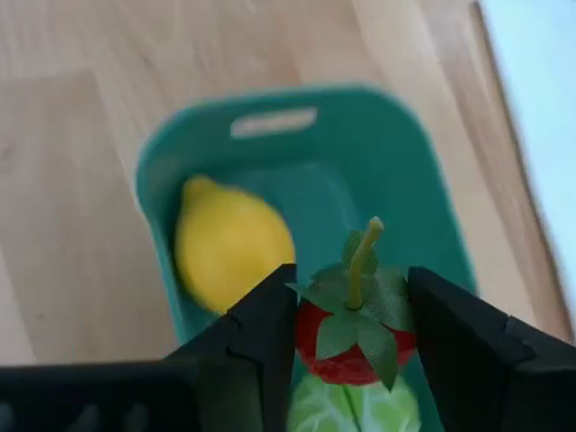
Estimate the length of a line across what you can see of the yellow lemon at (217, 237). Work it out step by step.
Real size: about 3.8 cm
Opposite edges: (178, 267), (265, 203)
Apparent size = sqrt((265 - 178)^2 + (267 - 203)^2) = 108 px
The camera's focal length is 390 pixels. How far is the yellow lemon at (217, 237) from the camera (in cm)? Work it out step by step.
Depth = focal length * real size / apparent size = 390 * 3.8 / 108 = 13.7 cm
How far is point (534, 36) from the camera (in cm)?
25.3
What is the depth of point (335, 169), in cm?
17.8
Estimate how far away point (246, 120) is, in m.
0.133
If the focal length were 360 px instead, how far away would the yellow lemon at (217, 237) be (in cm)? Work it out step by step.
Depth = focal length * real size / apparent size = 360 * 3.8 / 108 = 12.7 cm
